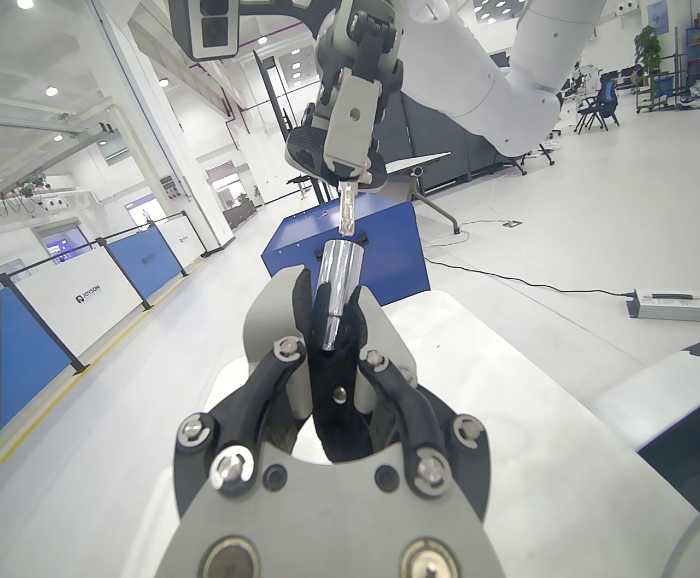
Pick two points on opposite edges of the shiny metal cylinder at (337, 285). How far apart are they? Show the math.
Physical span ≈ 5.2 cm
Edge pixels: (326, 350), (345, 240)
Apparent span = √((345 - 326)² + (350 - 240)²) = 112 px
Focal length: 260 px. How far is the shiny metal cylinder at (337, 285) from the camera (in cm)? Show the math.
Depth = focal length · physical span / apparent span = 260 · 5.2 / 112 = 12.1 cm
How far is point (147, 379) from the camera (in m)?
2.001
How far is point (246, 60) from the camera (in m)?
5.543
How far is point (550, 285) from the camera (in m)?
1.438
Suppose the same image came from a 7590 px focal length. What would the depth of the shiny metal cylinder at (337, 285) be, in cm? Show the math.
Depth = focal length · physical span / apparent span = 7590 · 5.2 / 112 = 352.4 cm
